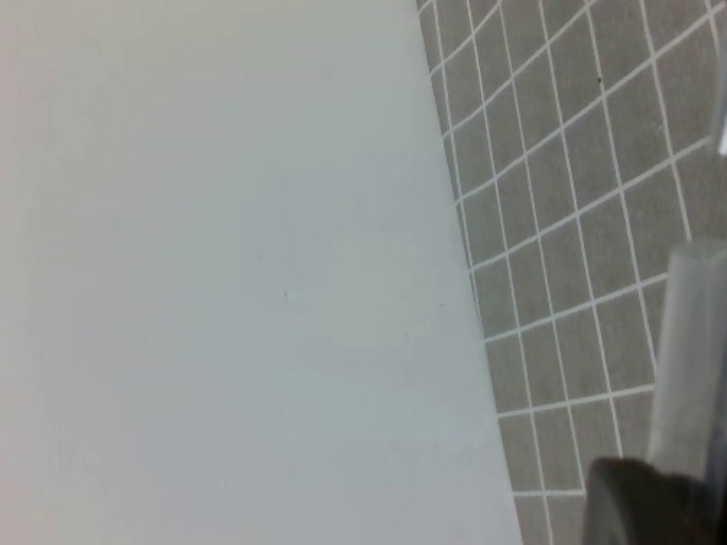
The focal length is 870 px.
Prompt: Give me the range from the camera to the spot at [476, 210]. Round it.
Response: 0.62 metres

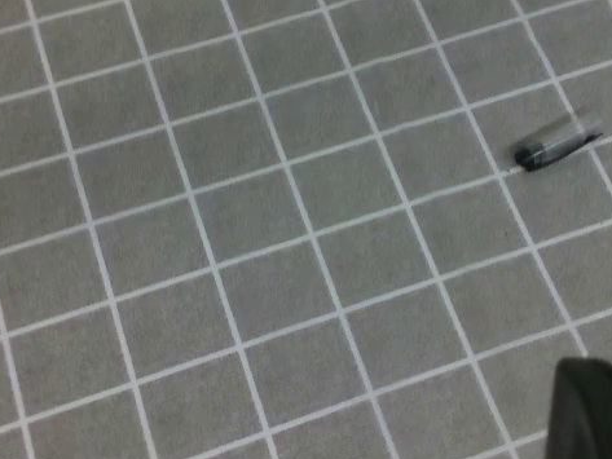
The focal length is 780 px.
Prompt: Give me the range from the camera to the spot at [397, 295]. Round it.
Response: 0.40 metres

